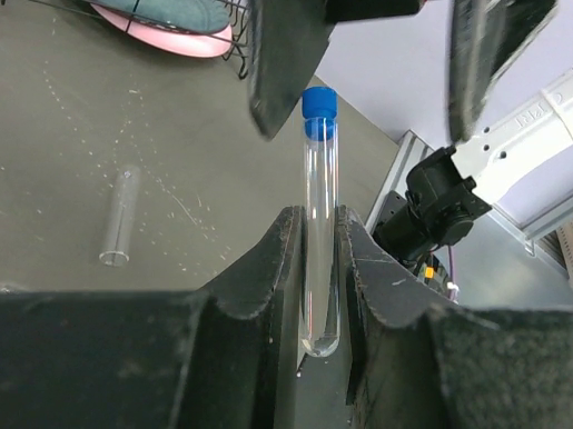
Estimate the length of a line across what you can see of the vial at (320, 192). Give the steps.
Physical span ≈ 8.7 cm
Opposite edges: (320, 87), (320, 357)
Apparent span = 357 - 87 = 270 px
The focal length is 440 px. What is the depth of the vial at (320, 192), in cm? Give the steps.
Depth = focal length * physical span / apparent span = 440 * 8.7 / 270 = 14.2 cm
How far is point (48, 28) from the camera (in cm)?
47.3
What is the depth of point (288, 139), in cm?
59.5
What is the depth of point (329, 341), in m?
0.123
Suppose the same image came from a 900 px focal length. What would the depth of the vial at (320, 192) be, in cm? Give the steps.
Depth = focal length * physical span / apparent span = 900 * 8.7 / 270 = 29.0 cm
